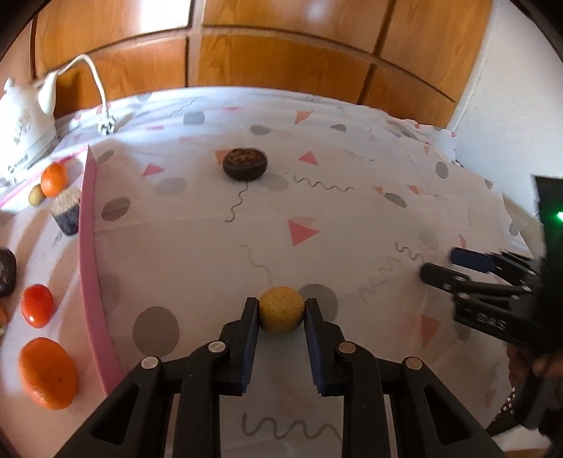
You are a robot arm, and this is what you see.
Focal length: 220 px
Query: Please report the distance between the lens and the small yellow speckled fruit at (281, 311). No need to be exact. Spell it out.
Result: ten centimetres
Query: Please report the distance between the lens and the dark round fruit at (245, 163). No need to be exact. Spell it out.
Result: twenty-one centimetres
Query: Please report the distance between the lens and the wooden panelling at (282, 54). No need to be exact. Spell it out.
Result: thirty-four centimetres
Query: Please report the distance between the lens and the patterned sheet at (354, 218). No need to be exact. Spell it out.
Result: twenty-one centimetres
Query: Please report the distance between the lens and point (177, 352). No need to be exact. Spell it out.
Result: ten centimetres
